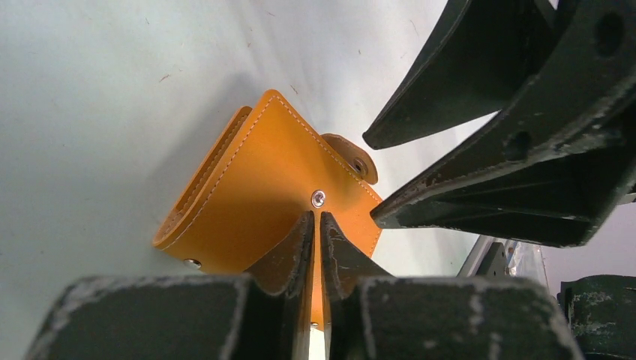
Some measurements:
### How far apart are the fingertips and the orange folding wallet at x=272, y=161? No need to be exact. Say it as you would aloud.
three centimetres

